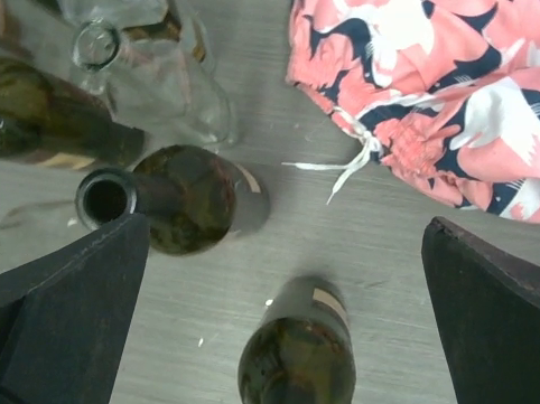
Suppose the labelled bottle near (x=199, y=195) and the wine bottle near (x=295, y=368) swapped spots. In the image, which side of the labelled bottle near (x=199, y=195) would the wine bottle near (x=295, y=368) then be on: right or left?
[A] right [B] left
B
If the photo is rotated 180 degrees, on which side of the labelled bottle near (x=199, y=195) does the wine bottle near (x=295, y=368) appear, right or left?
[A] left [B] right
A
